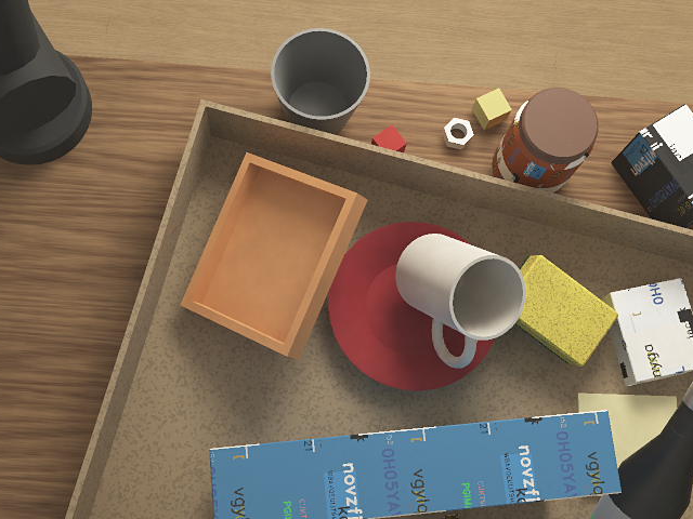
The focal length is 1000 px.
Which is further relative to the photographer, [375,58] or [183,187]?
[375,58]

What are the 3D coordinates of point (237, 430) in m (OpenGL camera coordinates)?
(-0.098, -0.155, -0.902)

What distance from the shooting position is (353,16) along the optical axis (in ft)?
5.602

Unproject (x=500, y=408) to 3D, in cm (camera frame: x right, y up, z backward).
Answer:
(14.2, -13.7, -92.2)

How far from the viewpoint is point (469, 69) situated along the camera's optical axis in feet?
5.564

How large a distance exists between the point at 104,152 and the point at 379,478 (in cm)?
44.9

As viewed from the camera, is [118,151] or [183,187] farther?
[118,151]

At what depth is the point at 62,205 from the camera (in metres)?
0.948

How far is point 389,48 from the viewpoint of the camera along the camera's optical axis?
1697 mm

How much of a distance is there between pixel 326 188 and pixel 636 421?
1.172 ft

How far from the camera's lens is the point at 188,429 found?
899 millimetres

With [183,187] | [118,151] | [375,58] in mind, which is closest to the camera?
[183,187]

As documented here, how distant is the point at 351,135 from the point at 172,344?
0.267m

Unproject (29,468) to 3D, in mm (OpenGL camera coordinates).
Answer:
(-281, -186, -885)

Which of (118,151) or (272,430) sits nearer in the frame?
(272,430)

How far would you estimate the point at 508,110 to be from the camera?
0.973m

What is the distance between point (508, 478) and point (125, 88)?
54.0 cm

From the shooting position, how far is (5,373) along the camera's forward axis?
0.905 metres

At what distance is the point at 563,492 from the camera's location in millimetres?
704

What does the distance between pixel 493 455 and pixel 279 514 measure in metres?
0.155

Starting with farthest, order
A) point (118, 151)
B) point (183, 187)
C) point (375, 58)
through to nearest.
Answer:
point (375, 58), point (118, 151), point (183, 187)

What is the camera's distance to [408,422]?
0.913m

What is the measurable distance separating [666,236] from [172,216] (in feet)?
1.470
